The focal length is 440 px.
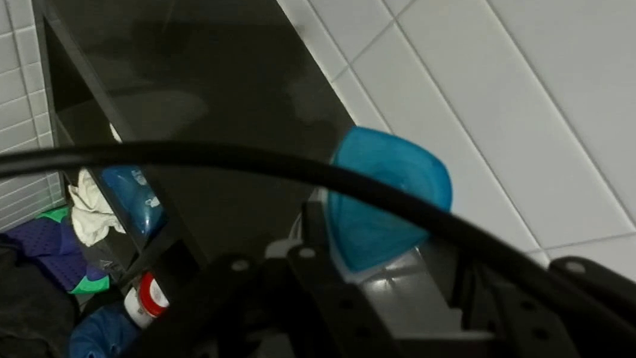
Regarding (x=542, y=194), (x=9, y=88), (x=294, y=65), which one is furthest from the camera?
(x=9, y=88)

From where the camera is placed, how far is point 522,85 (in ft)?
1.06

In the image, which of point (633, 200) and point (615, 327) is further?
point (633, 200)

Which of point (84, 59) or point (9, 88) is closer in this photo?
point (84, 59)

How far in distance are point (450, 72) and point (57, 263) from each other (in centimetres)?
114.1

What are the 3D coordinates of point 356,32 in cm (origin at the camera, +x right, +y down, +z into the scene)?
(3.6, -13.7, 41.3)

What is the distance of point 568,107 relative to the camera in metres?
0.31

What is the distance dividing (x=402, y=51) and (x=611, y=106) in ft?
0.53

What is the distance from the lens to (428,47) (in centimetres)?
36.6

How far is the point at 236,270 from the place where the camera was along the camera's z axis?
11.2cm

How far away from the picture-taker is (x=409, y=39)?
37.5 cm

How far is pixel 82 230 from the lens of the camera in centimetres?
81.6

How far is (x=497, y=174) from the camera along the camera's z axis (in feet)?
1.23

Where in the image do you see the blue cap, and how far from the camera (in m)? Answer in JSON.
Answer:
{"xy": [369, 240], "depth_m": 0.152}

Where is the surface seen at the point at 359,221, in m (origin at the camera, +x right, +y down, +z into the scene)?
(0.014, 0.015, 0.153)

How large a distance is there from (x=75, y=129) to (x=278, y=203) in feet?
1.27

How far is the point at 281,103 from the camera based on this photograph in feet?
1.44

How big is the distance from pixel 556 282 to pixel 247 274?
2.98 inches
